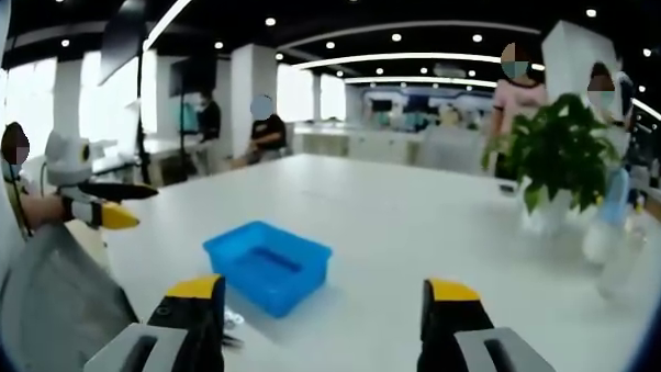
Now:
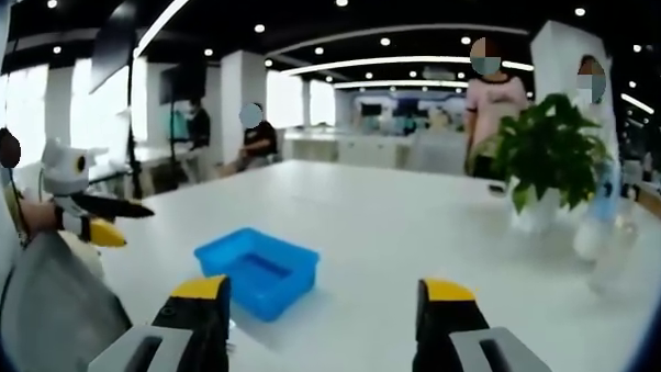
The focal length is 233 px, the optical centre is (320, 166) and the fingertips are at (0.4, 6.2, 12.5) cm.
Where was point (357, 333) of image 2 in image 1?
[366, 330]
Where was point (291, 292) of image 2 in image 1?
[302, 287]
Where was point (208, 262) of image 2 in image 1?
[217, 256]
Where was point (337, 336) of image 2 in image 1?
[346, 333]
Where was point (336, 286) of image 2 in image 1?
[346, 283]
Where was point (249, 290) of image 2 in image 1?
[260, 284]
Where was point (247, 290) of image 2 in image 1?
[258, 284]
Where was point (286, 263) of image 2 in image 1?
[297, 258]
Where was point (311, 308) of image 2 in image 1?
[320, 304]
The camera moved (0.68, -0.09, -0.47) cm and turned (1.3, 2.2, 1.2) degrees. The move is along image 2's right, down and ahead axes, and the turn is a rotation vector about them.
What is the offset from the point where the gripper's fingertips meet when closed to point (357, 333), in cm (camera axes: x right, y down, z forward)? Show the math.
In image 1: (366, 330)
Lens distortion: too large to triangulate
Estimated depth ≈ 22.9 cm
Right of the camera ≈ 4.5 cm
Down from the camera ≈ 20.3 cm
From the fingertips = (right, down, depth) - fingertips = (4.5, 20.3, 22.9) - (0.4, 6.2, 12.5) = (4.1, 14.1, 10.4) cm
If I closed now, would that point be between the fingertips? no
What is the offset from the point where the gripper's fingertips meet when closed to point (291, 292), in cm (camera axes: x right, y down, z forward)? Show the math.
In image 1: (302, 287)
Lens distortion: too large to triangulate
Estimated depth ≈ 27.2 cm
Right of the camera ≈ -3.8 cm
Down from the camera ≈ 16.5 cm
From the fingertips = (right, down, depth) - fingertips = (-3.8, 16.5, 27.2) - (0.4, 6.2, 12.5) = (-4.2, 10.3, 14.7) cm
If I closed now, would that point be between the fingertips? no
